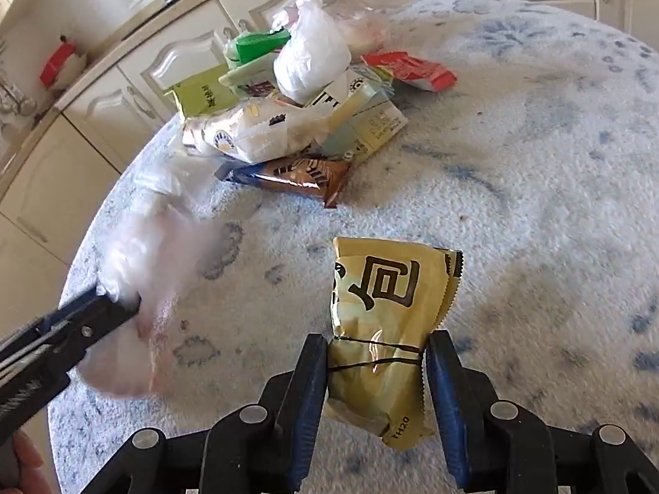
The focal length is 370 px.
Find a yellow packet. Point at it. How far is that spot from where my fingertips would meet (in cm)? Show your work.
Where the fingertips would meet: at (376, 350), depth ≈ 12.9 cm
Yellow packet: at (389, 310), depth ≈ 11.4 cm
Forward = object depth - fingertip depth = 11.4 - 12.9 = -1.5 cm
Right of the fingertips ≈ 0.4 cm
Down from the fingertips ≈ -1.7 cm
Total distance = sqrt(forward^2 + right^2 + down^2) = sqrt((-1.5)^2 + 0.4^2 + (-1.7)^2) = 2.3 cm
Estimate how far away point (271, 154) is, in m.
0.188
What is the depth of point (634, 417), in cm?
9.5
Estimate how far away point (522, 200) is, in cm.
15.7
